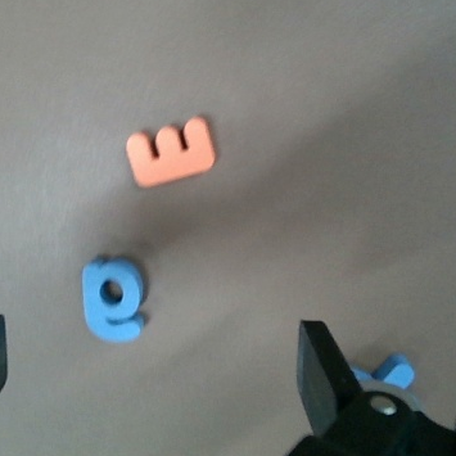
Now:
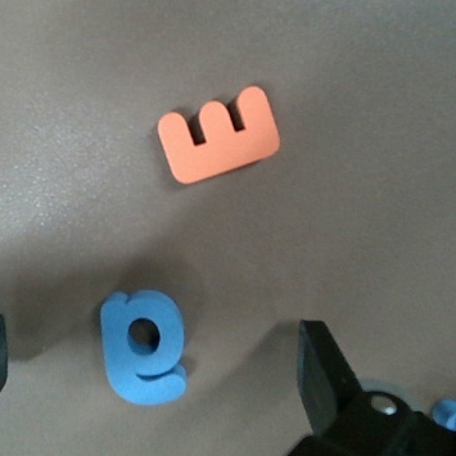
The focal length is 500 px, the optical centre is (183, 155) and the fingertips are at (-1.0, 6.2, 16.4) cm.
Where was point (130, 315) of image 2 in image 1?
[103, 276]
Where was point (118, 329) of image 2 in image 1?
[94, 286]
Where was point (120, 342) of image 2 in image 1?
[95, 295]
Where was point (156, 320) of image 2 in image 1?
[120, 281]
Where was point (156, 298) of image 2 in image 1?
[123, 265]
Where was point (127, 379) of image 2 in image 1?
[99, 323]
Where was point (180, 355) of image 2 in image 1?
[137, 307]
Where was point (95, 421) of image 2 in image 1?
[76, 351]
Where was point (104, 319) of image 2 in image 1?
[85, 277]
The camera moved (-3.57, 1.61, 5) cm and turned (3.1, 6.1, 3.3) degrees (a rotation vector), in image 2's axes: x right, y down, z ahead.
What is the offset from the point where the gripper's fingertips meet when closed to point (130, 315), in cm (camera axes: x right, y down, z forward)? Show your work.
In image 1: (103, 276)
Lens distortion: small
Without the rotation = (103, 276) rotated by (-3.1, -6.1, -3.3) degrees = (54, 314)
Shift in x = 54 - 130 = -76 px
Pixels from centre = 54 - 183 = -129 px
Depth = (focal length · move right - pixels from centre · move ahead) / shift = (500 · (-3.57) - (-129) · 5) / (-76) = (-1785 - (-645)) / (-76) = -1140 / (-76) = 15.0 cm
Right of the camera = (x - centre x) · depth / focal length = (130 - 183) · 15.0 / 500 = -1.6 cm
Down from the camera = (y - centre y) · depth / focal length = (315 - 155) · 15.0 / 500 = 4.8 cm
Offset = (right, down, depth) - fingertips = (-1.6, 4.8, 15.0) - (-1.0, 6.2, 16.4) = (-0.6, -1.4, -1.4) cm
If I closed now, would that point be between the fingertips? maybe
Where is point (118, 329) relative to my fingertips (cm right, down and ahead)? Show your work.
In image 1: (94, 286)
Lens distortion: small
Without the rotation = (94, 286) rotated by (-3.1, -6.1, -3.3) degrees = (45, 326)
Shift in x = 45 - 118 = -73 px
Pixels from centre = 45 - 183 = -138 px
Depth = (focal length · move right - pixels from centre · move ahead) / shift = (500 · (-3.57) - (-138) · 5) / (-73) = (-1785 - (-690)) / (-73) = -1095 / (-73) = 15.0 cm
Right of the camera = (x - centre x) · depth / focal length = (118 - 183) · 15.0 / 500 = -1.9 cm
Down from the camera = (y - centre y) · depth / focal length = (329 - 155) · 15.0 / 500 = 5.2 cm
Offset = (right, down, depth) - fingertips = (-1.9, 5.2, 15.0) - (-1.0, 6.2, 16.4) = (-0.9, -1.0, -1.4) cm
If I closed now, would that point be between the fingertips? maybe
